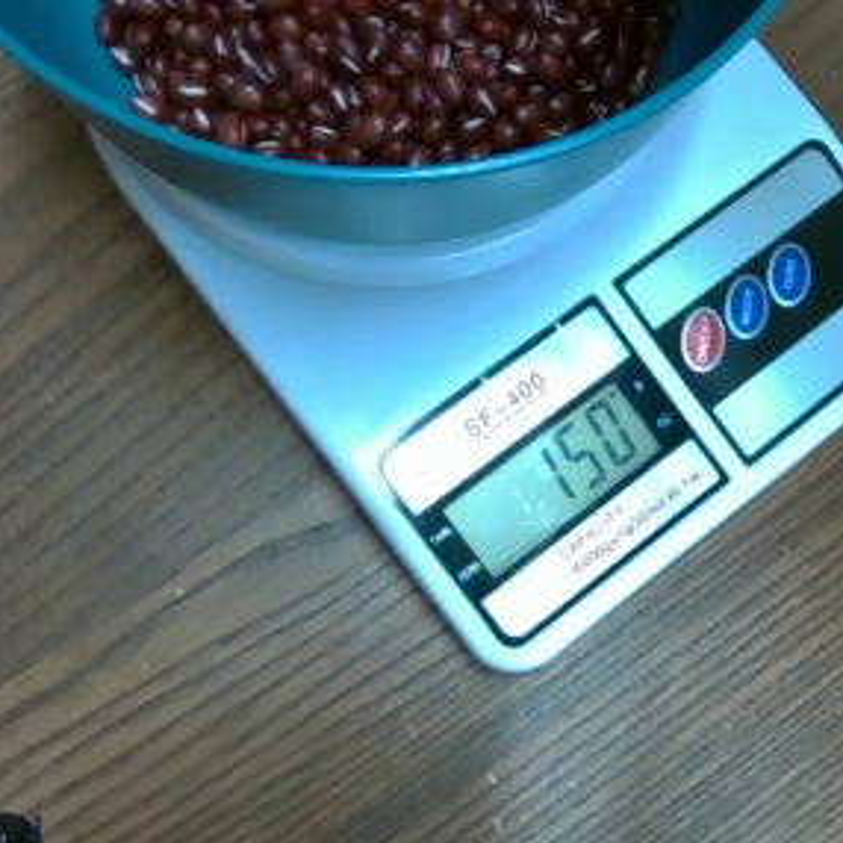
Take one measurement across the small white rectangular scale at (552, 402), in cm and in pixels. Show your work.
Physical size: about 15.0 cm
Edges: (301, 423), (774, 66)
Apparent size = sqrt((774 - 301)^2 + (423 - 66)^2) = 593 px
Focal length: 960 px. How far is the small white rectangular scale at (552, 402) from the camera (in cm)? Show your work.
Depth = focal length * physical size / apparent size = 960 * 15.0 / 593 = 24.3 cm
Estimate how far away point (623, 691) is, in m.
0.237
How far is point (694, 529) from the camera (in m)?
0.230
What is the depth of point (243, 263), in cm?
22.0
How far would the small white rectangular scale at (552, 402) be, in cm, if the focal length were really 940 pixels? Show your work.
Depth = focal length * physical size / apparent size = 940 * 15.0 / 593 = 23.8 cm
